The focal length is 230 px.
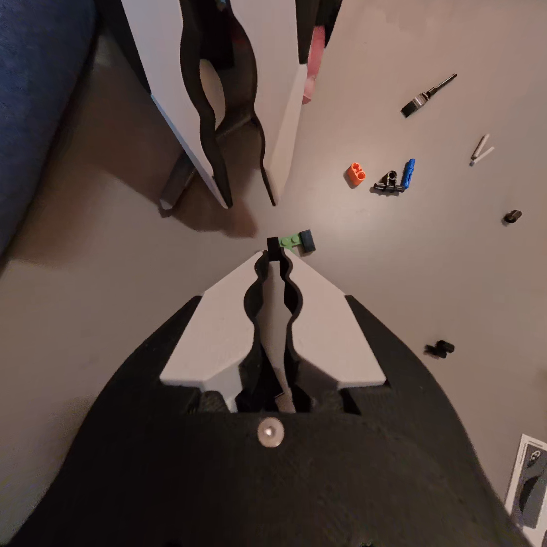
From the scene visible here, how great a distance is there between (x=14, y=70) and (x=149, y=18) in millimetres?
82

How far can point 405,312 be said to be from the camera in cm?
17.6

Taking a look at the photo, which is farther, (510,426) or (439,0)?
(439,0)

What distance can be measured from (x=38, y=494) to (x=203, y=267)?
6.72 inches

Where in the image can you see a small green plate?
[287, 241]

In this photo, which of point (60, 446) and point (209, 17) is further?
point (60, 446)

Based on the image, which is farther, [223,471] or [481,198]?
[481,198]

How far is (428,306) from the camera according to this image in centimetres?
17.8

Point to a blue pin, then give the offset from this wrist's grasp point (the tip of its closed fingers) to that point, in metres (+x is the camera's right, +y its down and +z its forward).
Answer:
[408, 173], offset (0.105, -0.063, 0.027)

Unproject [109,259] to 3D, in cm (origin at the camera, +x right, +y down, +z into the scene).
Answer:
(-11.2, -1.0, 15.7)

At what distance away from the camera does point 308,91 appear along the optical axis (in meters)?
0.130

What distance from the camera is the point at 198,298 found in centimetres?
9.2

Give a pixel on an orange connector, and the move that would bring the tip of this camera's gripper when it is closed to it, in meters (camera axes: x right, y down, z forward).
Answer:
[356, 174], offset (0.061, -0.059, 0.019)

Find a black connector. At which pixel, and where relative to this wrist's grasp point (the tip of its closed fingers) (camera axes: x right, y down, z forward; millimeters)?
(387, 182), offset (87, -55, 22)

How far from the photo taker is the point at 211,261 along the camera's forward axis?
0.538 ft

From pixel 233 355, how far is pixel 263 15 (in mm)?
125

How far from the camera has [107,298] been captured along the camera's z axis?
0.155 metres

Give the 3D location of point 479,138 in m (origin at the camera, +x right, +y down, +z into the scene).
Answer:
(0.174, -0.114, 0.193)

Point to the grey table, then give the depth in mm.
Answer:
(385, 296), 175 mm

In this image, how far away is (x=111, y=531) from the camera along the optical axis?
37mm

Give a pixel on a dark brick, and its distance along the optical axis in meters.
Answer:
(306, 238), 0.166 meters

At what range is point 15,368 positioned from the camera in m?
0.145

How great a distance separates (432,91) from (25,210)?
31.2 centimetres
